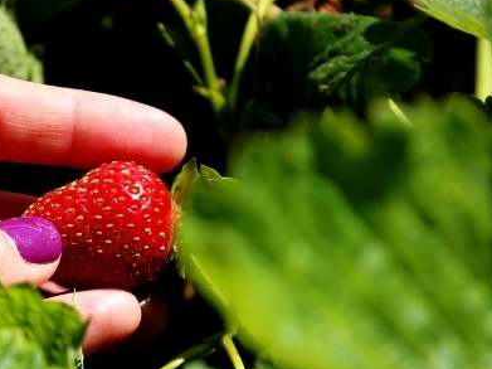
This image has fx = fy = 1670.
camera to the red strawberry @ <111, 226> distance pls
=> about 44.7 centimeters
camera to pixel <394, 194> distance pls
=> about 27.7 centimeters
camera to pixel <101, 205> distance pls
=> about 44.8 centimeters
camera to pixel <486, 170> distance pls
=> about 27.7 centimeters
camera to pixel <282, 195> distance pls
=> about 27.9 centimeters
